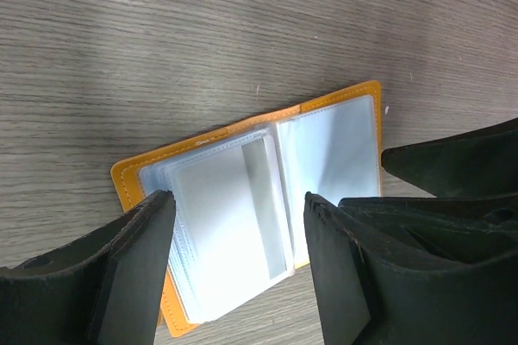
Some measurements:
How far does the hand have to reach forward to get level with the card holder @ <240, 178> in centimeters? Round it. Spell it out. two centimetres
